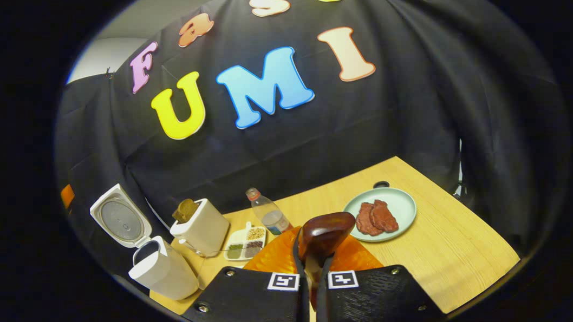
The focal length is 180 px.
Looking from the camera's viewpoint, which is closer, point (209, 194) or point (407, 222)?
point (407, 222)

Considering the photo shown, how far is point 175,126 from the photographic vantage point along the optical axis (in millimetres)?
732

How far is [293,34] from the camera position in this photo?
1.873ft

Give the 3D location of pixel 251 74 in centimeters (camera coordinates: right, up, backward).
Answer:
(-16.3, 40.6, -64.7)

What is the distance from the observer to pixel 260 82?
0.655m

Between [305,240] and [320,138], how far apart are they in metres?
0.656

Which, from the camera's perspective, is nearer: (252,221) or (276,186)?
(252,221)

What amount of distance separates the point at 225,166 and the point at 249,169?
120mm

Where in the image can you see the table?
[451, 247]

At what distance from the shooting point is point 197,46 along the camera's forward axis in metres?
0.609

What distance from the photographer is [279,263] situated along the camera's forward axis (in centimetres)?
8.7

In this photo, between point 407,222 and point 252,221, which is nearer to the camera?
point 407,222

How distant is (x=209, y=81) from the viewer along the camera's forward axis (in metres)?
0.668

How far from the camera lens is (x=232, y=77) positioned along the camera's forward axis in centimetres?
65.5

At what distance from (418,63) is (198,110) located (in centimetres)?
102.7

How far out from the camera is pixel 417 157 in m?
0.632

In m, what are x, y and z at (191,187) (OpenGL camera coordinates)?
(-0.516, -0.166, -0.837)

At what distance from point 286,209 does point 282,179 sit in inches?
7.18
